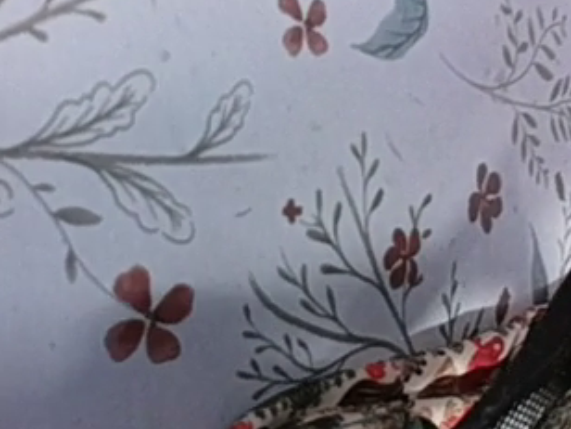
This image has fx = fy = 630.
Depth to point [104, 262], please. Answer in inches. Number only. 3.1
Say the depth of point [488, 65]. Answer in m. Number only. 0.148
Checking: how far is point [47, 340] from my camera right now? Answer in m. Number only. 0.074
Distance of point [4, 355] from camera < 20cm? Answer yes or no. Yes.
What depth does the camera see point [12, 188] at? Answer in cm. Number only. 7.1
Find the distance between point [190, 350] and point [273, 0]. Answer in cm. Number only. 5.6
